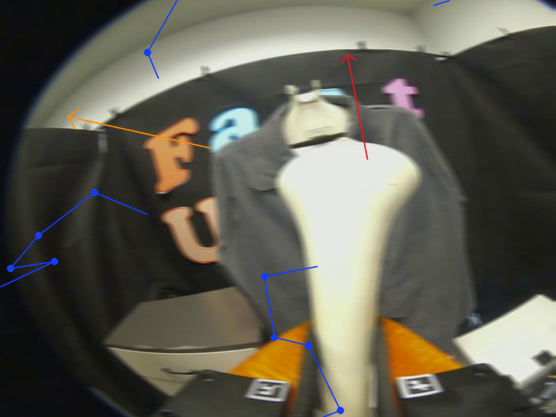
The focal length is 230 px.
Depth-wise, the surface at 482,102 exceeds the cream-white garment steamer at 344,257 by 649 millimeters.
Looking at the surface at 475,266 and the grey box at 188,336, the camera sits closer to the grey box at 188,336.
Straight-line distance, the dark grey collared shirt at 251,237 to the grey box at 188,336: 343 millimeters.
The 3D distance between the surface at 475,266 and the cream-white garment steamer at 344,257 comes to 1385 millimeters.
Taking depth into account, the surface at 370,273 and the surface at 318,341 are 53 millimeters apart.
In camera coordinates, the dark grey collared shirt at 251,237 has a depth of 395 millimeters.
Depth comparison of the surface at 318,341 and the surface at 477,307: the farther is the surface at 477,307.
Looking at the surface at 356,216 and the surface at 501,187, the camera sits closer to the surface at 356,216.
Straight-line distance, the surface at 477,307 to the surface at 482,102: 1430 millimeters.
